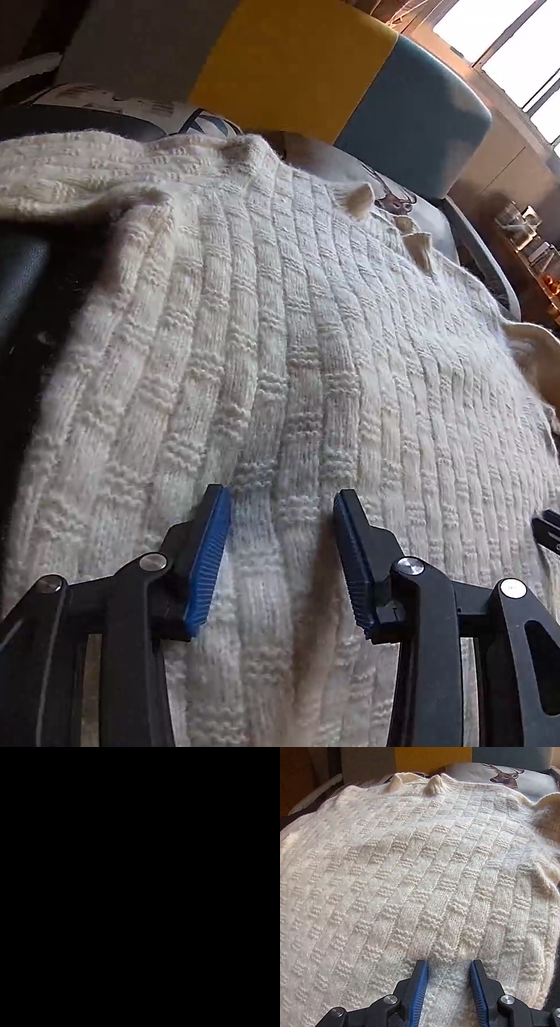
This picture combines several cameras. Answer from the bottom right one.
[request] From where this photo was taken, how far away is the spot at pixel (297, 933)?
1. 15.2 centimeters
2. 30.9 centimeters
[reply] 1
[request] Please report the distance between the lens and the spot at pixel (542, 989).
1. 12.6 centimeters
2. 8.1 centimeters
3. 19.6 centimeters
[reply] 2
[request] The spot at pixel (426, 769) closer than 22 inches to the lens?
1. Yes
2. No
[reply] 2
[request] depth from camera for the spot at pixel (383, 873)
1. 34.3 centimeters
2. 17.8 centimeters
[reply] 2
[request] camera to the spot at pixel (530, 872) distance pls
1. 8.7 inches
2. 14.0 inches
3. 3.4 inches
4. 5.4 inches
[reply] 4
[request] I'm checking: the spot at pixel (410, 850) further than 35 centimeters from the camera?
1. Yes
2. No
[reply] 2
